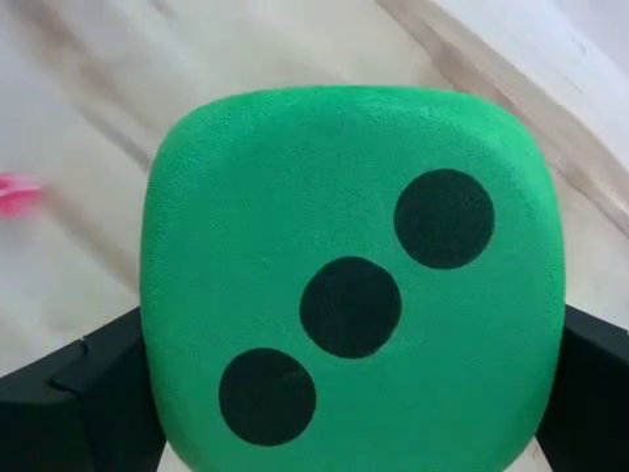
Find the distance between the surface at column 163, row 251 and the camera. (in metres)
roughly 0.071 m
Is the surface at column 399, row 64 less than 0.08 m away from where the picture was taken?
no
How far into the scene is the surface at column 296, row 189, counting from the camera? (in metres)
roughly 0.070 m
